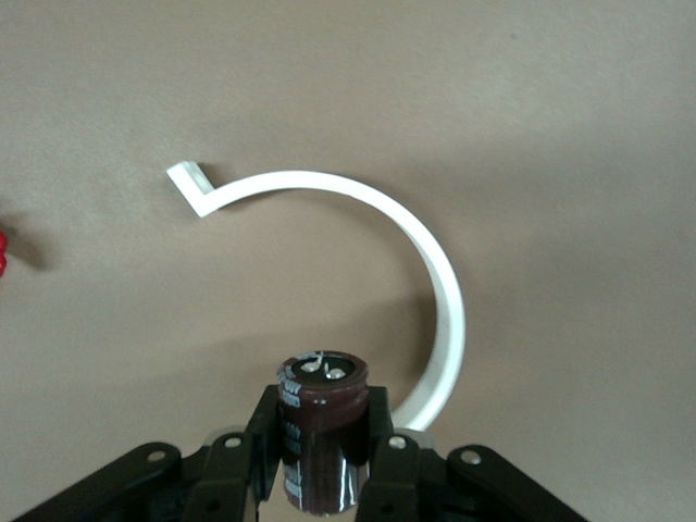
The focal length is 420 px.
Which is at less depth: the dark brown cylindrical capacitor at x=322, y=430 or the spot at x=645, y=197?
dark brown cylindrical capacitor at x=322, y=430
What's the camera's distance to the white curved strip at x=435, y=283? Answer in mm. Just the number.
218
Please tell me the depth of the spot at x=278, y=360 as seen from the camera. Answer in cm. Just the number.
23.3
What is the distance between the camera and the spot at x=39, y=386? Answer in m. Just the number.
0.228
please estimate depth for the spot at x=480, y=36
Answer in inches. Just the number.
8.1
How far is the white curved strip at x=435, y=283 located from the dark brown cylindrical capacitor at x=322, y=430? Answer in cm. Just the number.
11.3
